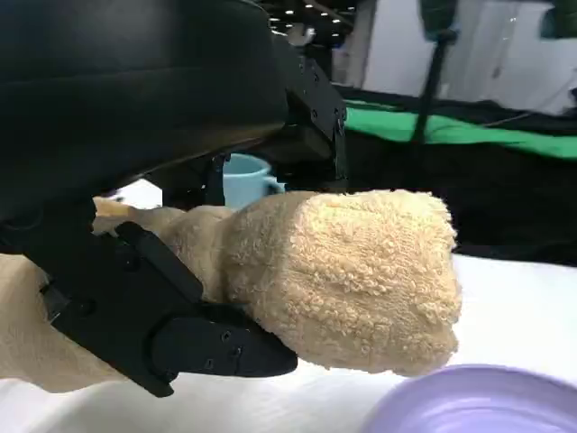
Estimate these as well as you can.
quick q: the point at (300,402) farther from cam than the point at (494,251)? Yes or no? No
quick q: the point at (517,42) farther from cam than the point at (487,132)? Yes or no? Yes
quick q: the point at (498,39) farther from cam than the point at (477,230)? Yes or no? Yes
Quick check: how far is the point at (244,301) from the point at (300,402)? That's roughly 0.143m.
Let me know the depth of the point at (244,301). The camera is 0.104m from the point at (244,301).
